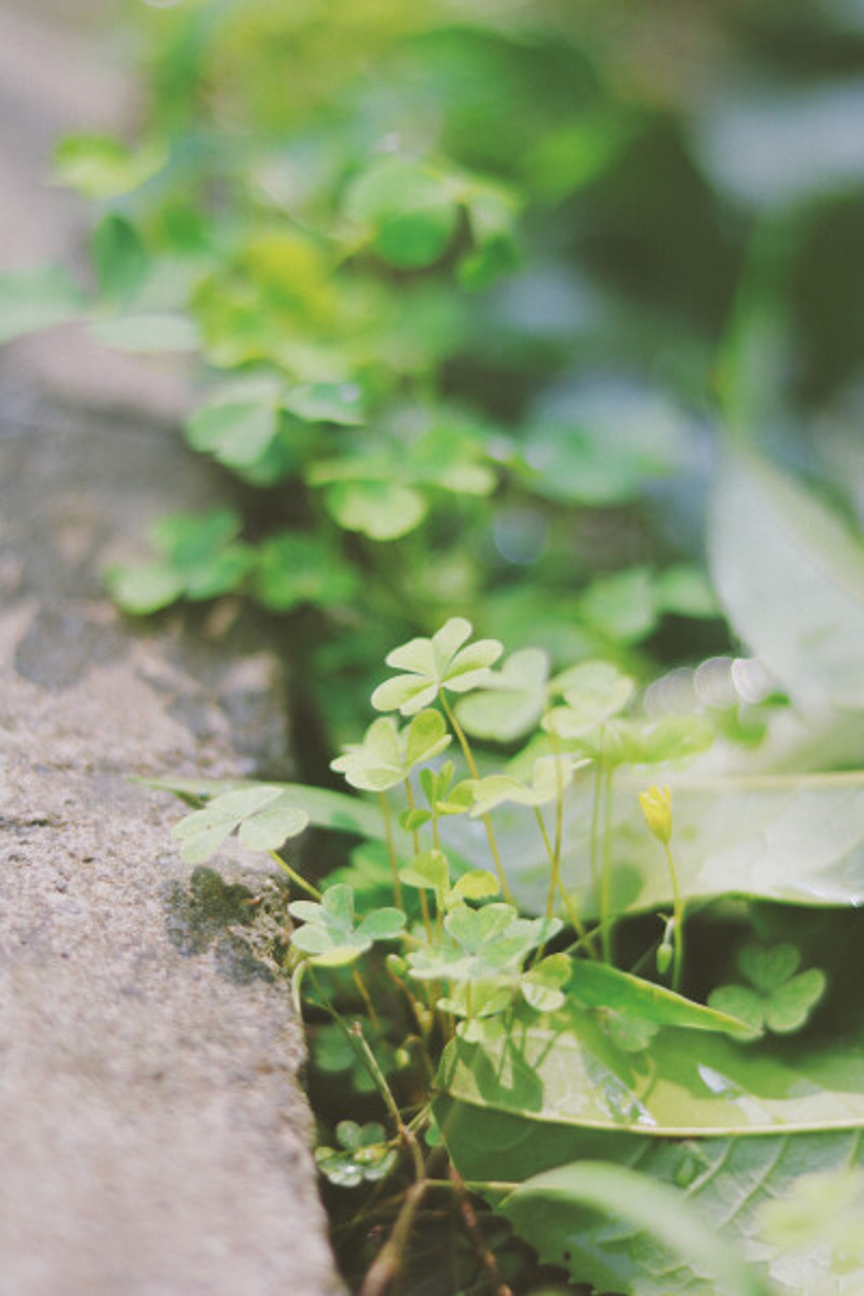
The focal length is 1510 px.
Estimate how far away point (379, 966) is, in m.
0.21
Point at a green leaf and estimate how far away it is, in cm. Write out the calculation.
Position in the image: (297, 793)
Edge pixels: (139, 780), (381, 819)
Apparent size = sqrt((381 - 139)^2 + (819 - 780)^2) = 245 px
Real size: about 3.4 cm
Depth = focal length * real size / apparent size = 1510 * 3.4 / 245 = 21.0 cm
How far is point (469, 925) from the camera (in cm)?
18.2
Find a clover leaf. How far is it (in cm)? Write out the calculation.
Position in the image: (480, 945)
Edge pixels: (409, 966), (558, 921)
Apparent size = sqrt((558 - 409)^2 + (966 - 921)^2) = 156 px
Real size: about 1.9 cm
Depth = focal length * real size / apparent size = 1510 * 1.9 / 156 = 18.4 cm
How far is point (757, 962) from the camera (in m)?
0.20
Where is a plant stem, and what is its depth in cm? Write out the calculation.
Position in the image: (476, 774)
Edge pixels: (441, 690), (510, 903)
Apparent size = sqrt((510 - 441)^2 + (903 - 690)^2) = 224 px
Real size: about 2.8 cm
Depth = focal length * real size / apparent size = 1510 * 2.8 / 224 = 18.9 cm
